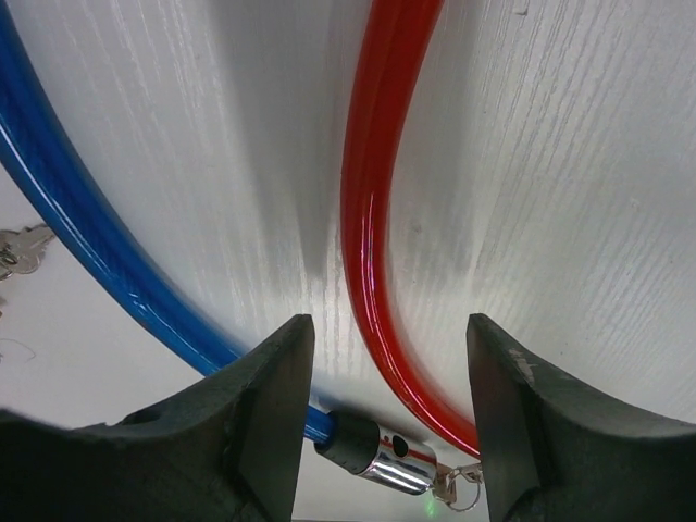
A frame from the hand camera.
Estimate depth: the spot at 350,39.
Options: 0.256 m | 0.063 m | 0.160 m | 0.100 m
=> 0.100 m
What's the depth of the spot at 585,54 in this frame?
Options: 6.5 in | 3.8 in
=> 3.8 in
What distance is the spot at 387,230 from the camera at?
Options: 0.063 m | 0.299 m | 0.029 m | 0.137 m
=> 0.137 m
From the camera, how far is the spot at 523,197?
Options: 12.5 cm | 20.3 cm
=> 12.5 cm
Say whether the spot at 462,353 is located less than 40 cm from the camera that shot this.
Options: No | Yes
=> Yes
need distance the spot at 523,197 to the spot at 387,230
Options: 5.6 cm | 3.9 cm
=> 3.9 cm
